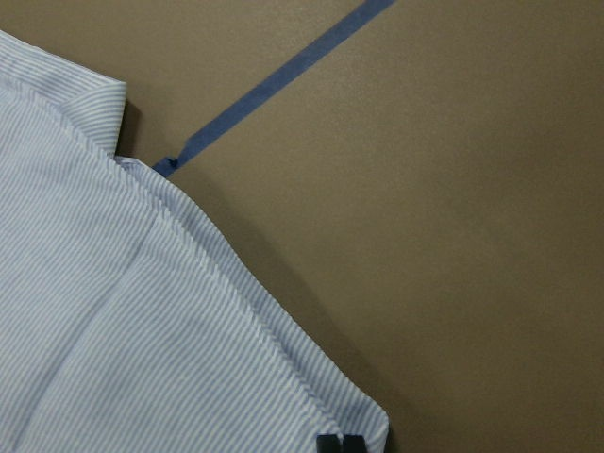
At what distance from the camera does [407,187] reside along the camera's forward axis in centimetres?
18.6

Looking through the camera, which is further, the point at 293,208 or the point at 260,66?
the point at 260,66

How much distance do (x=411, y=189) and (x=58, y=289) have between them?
164 millimetres

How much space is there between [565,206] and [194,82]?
17.7 centimetres

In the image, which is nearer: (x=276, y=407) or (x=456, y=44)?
(x=276, y=407)

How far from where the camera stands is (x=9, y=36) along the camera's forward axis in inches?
9.93

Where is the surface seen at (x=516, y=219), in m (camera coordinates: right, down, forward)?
(0.085, -0.002, 0.174)

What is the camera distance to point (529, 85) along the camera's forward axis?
18.3 cm

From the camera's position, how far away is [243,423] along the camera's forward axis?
163 millimetres

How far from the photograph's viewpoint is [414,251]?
7.07 inches

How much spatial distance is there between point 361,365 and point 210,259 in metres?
0.075

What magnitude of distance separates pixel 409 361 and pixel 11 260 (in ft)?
0.621

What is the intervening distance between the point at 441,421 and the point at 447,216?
7.9 cm

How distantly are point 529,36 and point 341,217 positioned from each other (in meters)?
0.113

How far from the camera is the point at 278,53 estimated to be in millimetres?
213

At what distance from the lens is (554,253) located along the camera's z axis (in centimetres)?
16.8

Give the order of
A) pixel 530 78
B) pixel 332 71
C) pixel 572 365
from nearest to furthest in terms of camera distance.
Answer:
pixel 572 365
pixel 530 78
pixel 332 71

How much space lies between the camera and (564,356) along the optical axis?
6.31 inches

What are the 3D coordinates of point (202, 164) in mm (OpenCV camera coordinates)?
(-48, -29, 208)

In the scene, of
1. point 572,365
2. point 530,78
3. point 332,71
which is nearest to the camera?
point 572,365

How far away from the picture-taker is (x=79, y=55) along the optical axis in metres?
0.241

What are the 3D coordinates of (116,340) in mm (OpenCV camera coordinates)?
(-79, 49, 184)

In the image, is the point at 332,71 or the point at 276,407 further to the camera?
the point at 332,71
